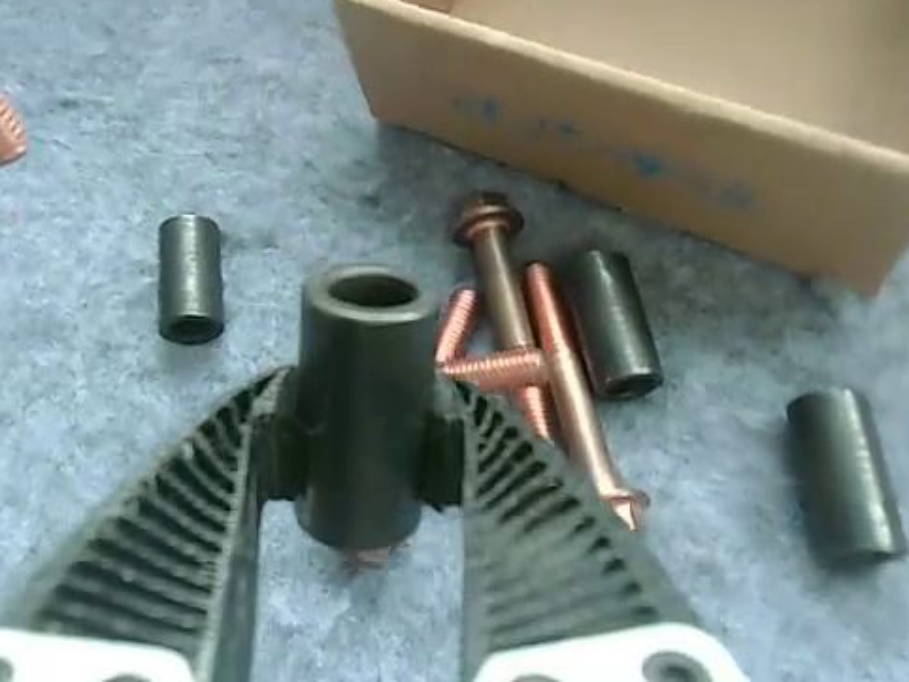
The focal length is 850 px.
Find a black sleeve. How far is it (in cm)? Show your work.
Location: (359, 355)
Edge pixels: (355, 551), (372, 263)
Span in pixels = √((372 - 355)² + (551 - 263)²) = 289 px
True span ≈ 3.9 cm
Distance = focal length × true span / span in pixels = 850 × 3.9 / 289 = 11.5 cm
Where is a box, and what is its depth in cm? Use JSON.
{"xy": [632, 147], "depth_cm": 21.0}
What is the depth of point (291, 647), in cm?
19.6
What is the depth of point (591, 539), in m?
0.090
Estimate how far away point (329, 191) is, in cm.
26.2
